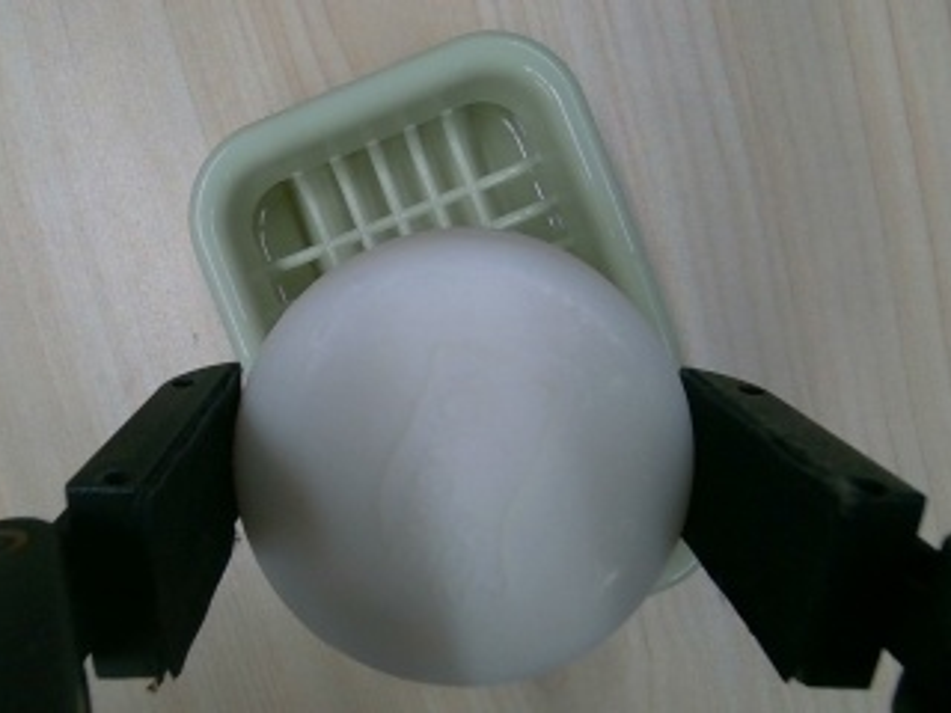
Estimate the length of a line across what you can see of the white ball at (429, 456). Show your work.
True size ≈ 5.6 cm
Endpoints: (236, 456), (690, 456)
Size in pixels = 690 − 236 = 454 px
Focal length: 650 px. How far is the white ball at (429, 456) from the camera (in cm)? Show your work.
Depth = focal length × true size / size in pixels = 650 × 5.6 / 454 = 8.0 cm
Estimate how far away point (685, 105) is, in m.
0.159
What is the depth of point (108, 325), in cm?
16.9
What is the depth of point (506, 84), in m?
0.131
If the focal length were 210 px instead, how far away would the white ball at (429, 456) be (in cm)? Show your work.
Depth = focal length × true size / size in pixels = 210 × 5.6 / 454 = 2.6 cm
